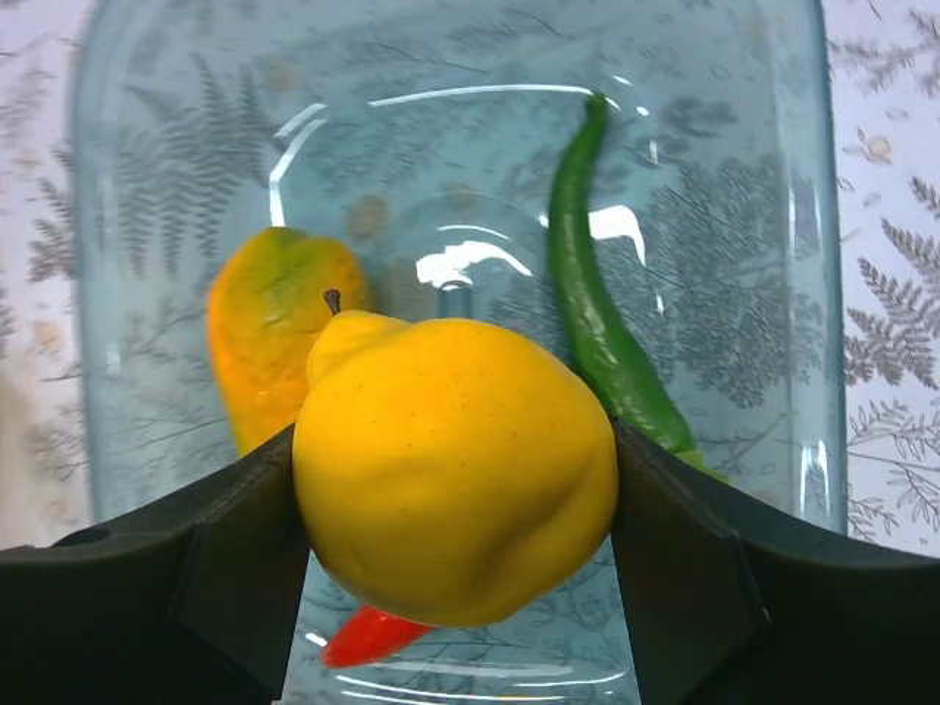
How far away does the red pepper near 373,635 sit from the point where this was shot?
24.9 centimetres.
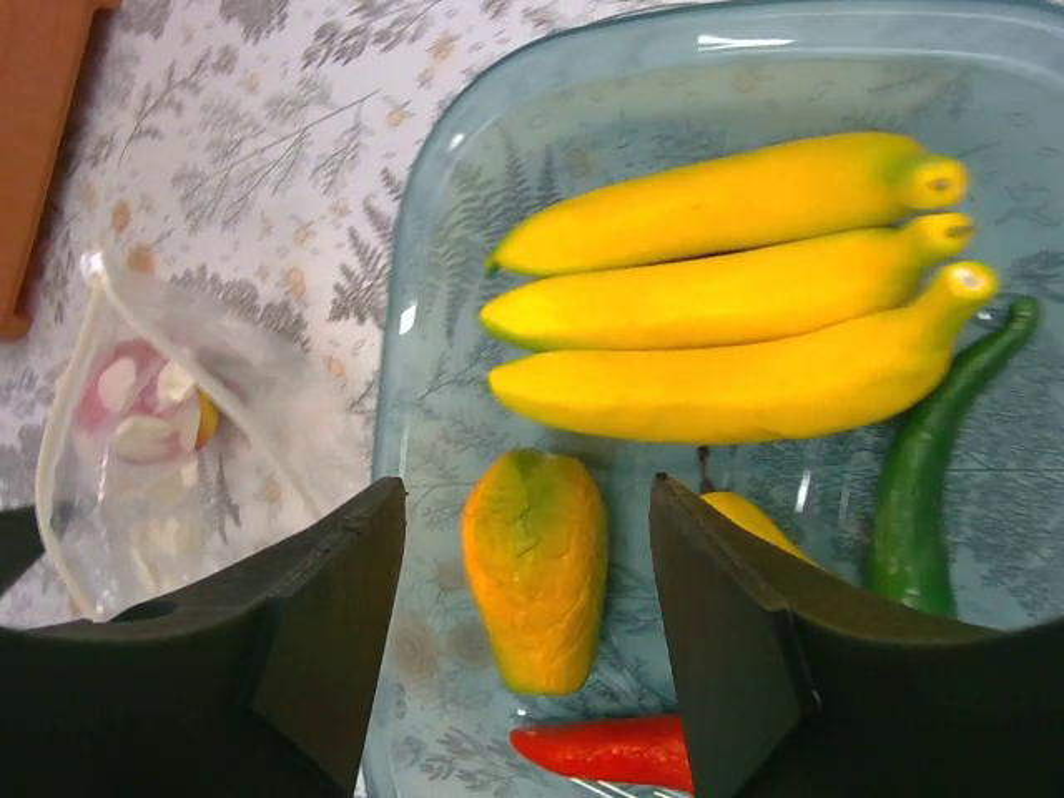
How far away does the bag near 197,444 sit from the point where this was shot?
36.8 centimetres.
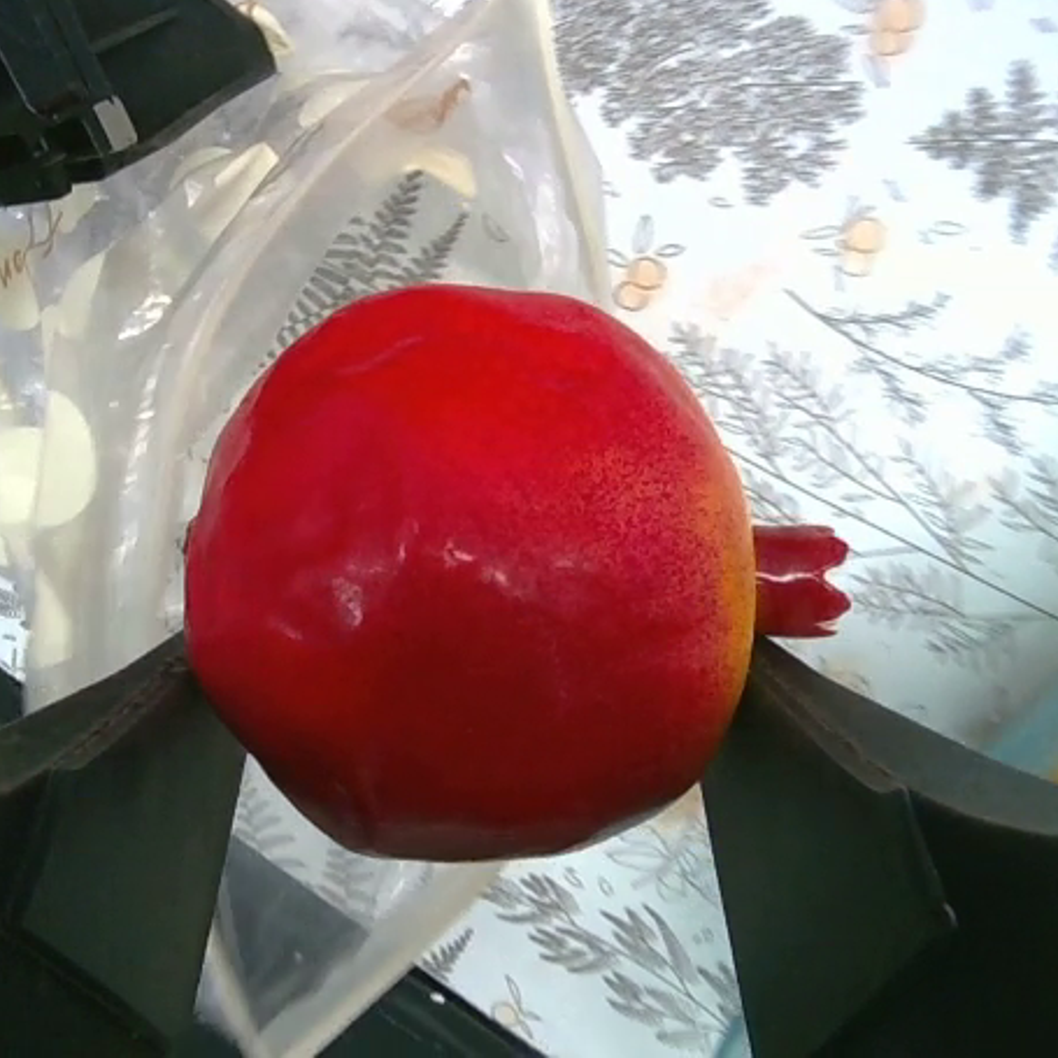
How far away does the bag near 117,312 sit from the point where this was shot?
25.0 centimetres.
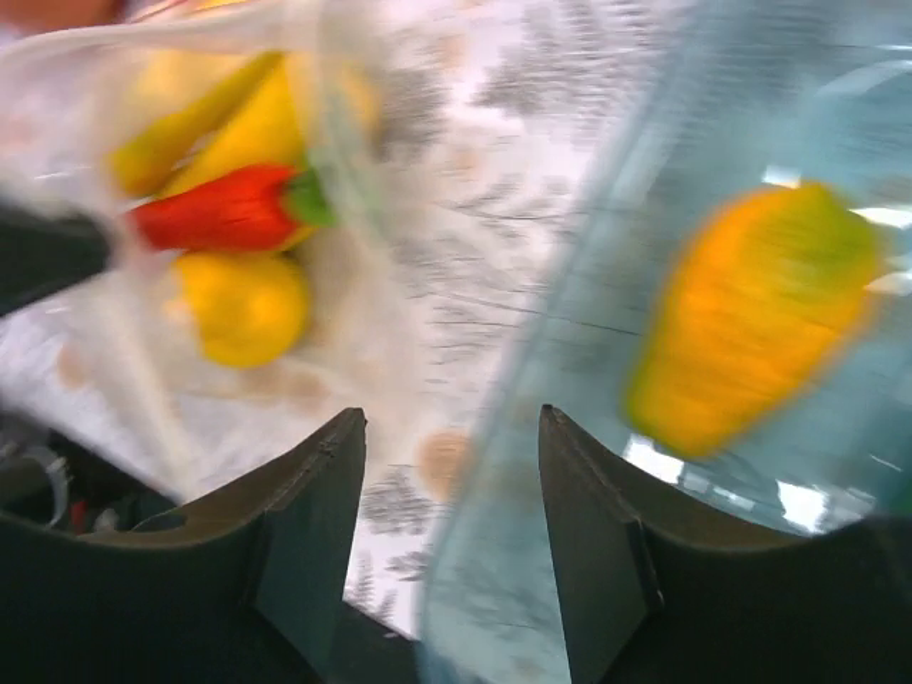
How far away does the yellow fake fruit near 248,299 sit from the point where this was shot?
28.3 centimetres.
